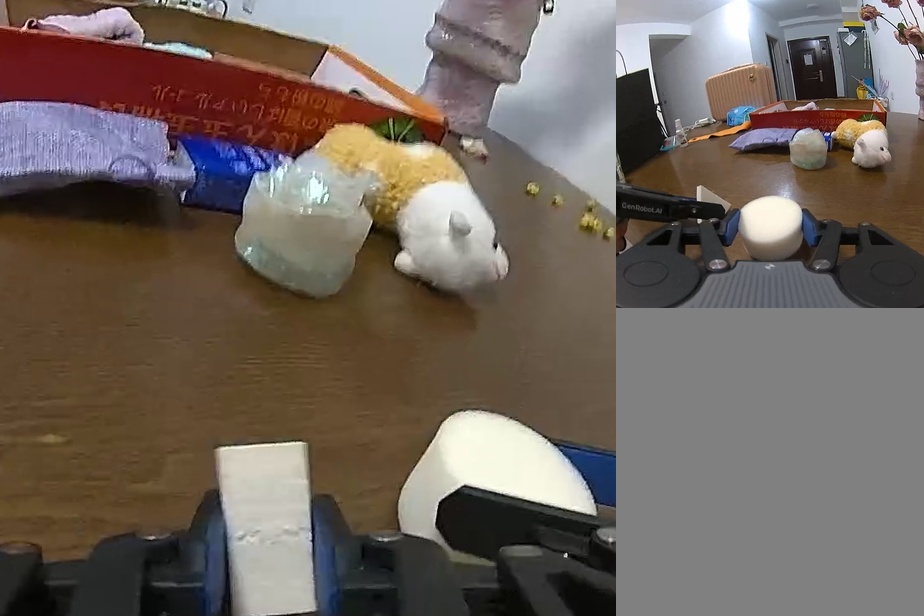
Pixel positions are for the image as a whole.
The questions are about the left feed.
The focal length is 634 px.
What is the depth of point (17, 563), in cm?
8.9
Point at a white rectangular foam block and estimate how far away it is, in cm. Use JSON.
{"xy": [264, 522], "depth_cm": 13.6}
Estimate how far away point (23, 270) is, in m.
0.24
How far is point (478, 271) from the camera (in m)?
0.33
